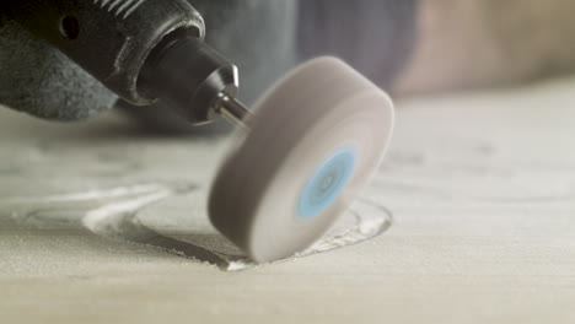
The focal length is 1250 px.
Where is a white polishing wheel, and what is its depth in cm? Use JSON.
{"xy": [302, 158], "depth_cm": 14.3}
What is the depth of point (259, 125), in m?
0.142
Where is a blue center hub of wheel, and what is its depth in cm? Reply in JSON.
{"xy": [327, 183], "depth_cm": 15.2}
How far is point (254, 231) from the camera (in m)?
0.144
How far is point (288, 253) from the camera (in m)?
0.154
